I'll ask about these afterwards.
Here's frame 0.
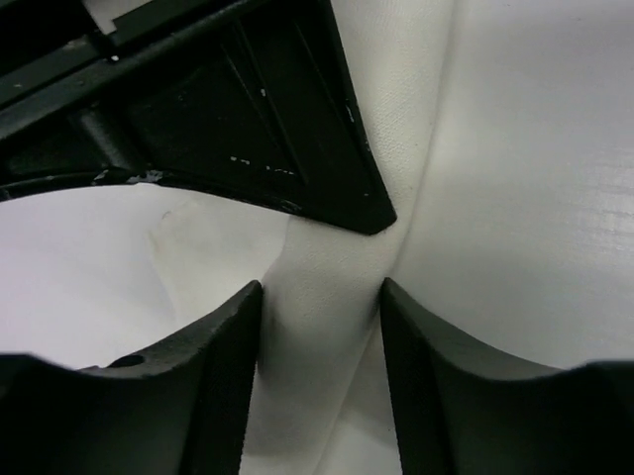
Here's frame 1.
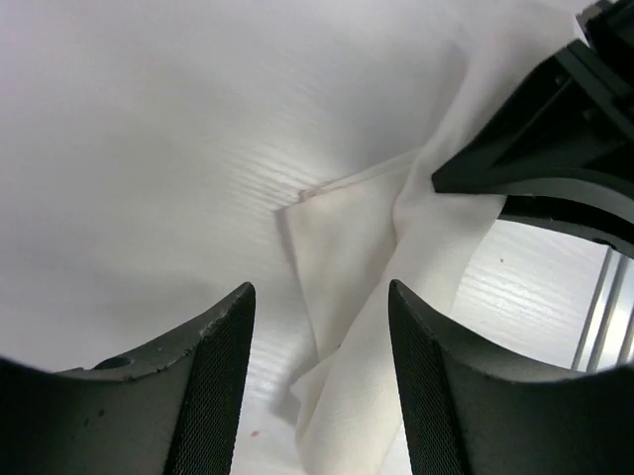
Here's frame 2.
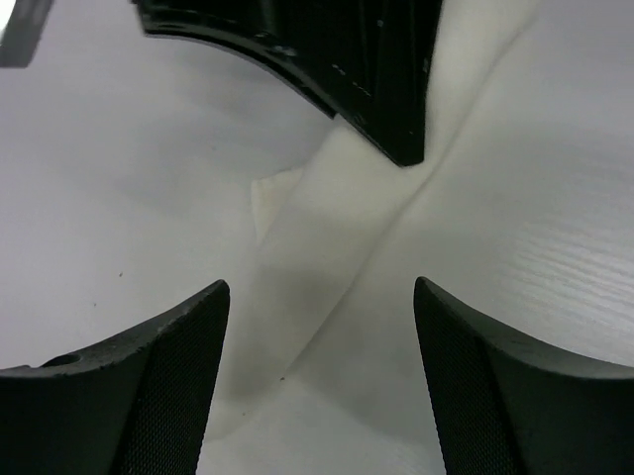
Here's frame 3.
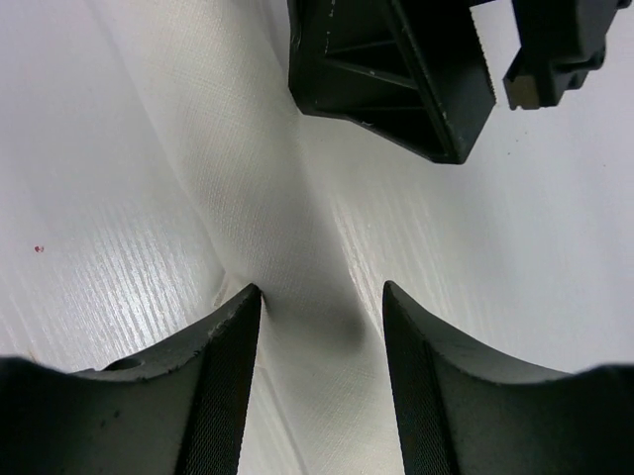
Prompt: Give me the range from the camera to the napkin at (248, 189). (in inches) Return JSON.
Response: {"result_in": 6.3}

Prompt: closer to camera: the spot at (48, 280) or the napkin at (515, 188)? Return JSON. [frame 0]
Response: {"result": "napkin at (515, 188)"}

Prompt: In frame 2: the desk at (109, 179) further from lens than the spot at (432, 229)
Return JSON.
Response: {"result": true}

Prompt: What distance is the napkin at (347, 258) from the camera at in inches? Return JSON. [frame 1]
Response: {"result_in": 8.3}

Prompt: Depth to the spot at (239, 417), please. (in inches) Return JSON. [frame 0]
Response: {"result_in": 4.1}

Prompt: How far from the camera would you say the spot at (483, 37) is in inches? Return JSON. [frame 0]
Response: {"result_in": 5.4}

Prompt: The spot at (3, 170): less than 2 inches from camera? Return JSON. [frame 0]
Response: {"result": false}

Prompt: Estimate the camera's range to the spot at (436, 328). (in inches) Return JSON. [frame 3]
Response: {"result_in": 3.9}

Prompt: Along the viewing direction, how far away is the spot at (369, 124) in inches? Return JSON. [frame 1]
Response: {"result_in": 8.4}

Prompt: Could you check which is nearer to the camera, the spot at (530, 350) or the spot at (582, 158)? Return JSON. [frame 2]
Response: {"result": "spot at (530, 350)"}

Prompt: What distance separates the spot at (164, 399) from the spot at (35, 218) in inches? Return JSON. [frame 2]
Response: {"result_in": 11.6}

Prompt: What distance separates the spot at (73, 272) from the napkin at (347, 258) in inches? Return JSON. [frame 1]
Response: {"result_in": 5.0}

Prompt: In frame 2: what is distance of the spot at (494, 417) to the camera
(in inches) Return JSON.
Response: {"result_in": 3.2}

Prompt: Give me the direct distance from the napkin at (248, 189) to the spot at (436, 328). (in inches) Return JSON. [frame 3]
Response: {"result_in": 3.7}

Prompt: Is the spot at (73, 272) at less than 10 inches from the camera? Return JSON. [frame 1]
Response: {"result": true}

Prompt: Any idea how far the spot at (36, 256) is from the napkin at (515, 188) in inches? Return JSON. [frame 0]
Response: {"result_in": 15.5}

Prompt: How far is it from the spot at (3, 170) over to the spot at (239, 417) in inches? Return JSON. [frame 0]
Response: {"result_in": 3.2}

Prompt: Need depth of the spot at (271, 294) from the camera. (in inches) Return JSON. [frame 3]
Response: {"result_in": 6.5}

